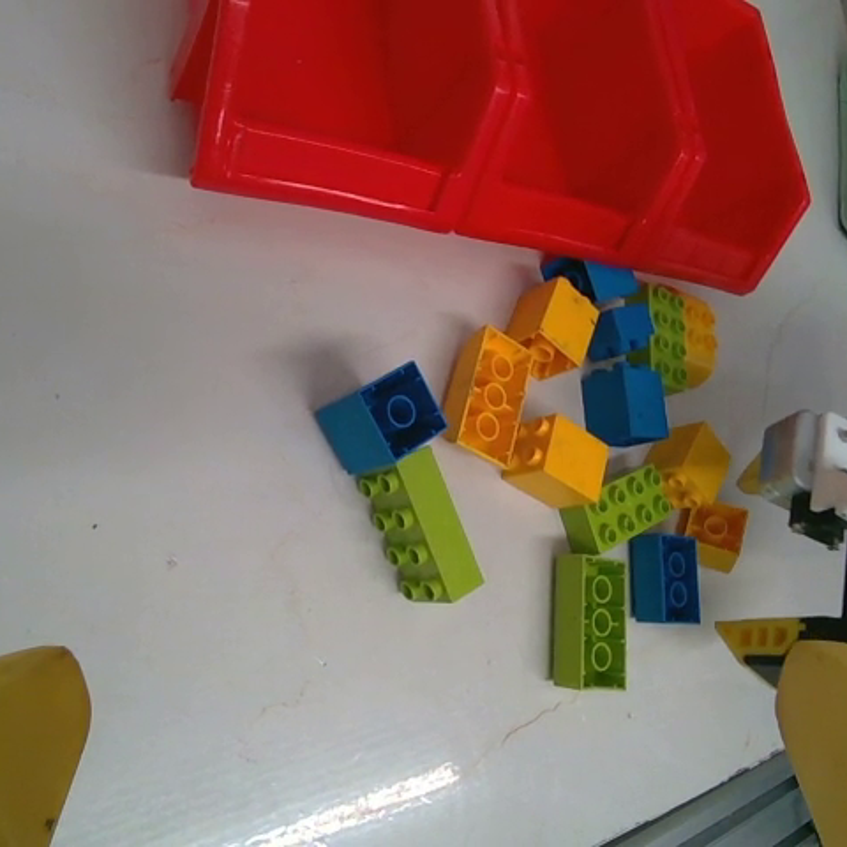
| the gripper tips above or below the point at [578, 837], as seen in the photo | Above. |
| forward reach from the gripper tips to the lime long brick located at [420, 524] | 0.166 m. |
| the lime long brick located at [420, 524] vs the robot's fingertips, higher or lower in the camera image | Higher. |
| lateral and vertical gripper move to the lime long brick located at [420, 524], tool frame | 0.002 m to the left, then 0.087 m down. |
